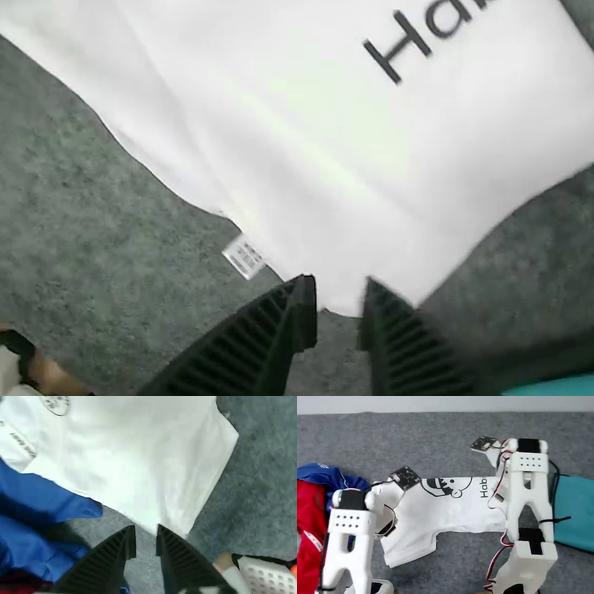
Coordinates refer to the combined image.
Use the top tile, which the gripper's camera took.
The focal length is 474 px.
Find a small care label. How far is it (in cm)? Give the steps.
Position in the image: (245, 258)
Opposite edges: (231, 242), (256, 273)
Size in pixels = sqrt((256 - 231)^2 + (273 - 242)^2) = 40 px
Real size: about 1.9 cm
Distance from the camera = focal length * real size / size in pixels = 474 * 1.9 / 40 = 22.5 cm
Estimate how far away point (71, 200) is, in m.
0.204
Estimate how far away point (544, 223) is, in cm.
20.1
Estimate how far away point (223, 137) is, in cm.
18.6
